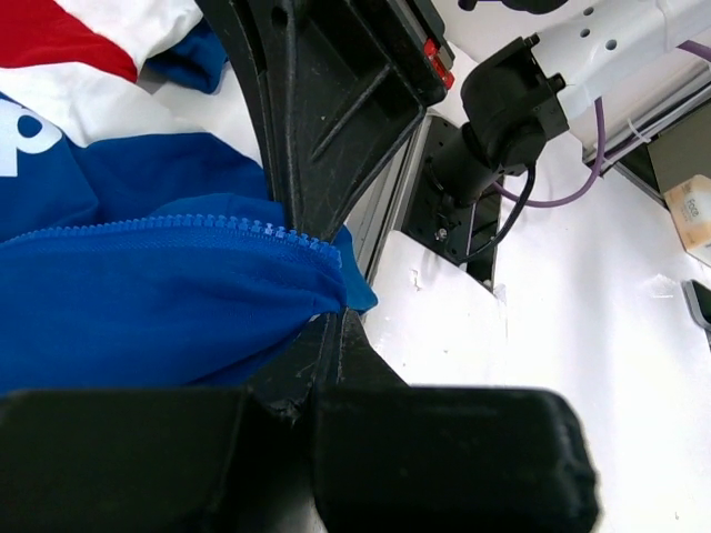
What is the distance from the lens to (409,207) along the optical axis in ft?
1.397

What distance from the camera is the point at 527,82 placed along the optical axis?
1.155ft

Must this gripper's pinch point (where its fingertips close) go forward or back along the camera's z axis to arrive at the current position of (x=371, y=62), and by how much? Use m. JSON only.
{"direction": "forward", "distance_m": 0.021}

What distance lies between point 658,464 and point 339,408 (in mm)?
539

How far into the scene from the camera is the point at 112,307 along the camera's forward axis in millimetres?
128

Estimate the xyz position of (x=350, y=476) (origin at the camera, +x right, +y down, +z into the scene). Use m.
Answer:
(0.000, 0.014, 0.030)

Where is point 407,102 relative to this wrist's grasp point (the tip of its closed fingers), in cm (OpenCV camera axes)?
(2.7, -8.6, 3.1)

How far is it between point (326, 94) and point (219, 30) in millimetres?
50

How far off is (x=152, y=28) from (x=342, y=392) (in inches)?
16.76

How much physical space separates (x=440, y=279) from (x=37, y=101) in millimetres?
330

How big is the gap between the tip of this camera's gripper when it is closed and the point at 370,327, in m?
0.192

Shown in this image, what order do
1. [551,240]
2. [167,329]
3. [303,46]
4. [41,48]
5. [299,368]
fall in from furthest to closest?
[551,240]
[41,48]
[303,46]
[167,329]
[299,368]

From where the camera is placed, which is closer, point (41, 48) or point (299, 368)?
point (299, 368)

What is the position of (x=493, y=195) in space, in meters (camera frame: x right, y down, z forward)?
(0.165, -0.089, 0.519)

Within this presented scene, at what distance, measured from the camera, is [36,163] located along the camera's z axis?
0.833ft

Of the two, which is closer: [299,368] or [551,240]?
[299,368]

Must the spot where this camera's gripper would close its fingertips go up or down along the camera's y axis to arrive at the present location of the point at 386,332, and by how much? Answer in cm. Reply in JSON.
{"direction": "down", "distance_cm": 3.2}

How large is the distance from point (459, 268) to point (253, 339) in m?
0.321

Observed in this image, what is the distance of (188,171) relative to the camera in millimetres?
302

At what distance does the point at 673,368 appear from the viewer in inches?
21.14

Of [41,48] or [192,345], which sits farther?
[41,48]

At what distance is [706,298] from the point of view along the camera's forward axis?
65.5 centimetres

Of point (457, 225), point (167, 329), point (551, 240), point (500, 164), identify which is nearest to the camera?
point (167, 329)

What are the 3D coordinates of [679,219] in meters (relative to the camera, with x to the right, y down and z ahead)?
(0.566, -0.090, 0.755)

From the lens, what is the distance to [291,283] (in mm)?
136

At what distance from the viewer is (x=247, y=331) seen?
13.1cm

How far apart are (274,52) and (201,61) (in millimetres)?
268
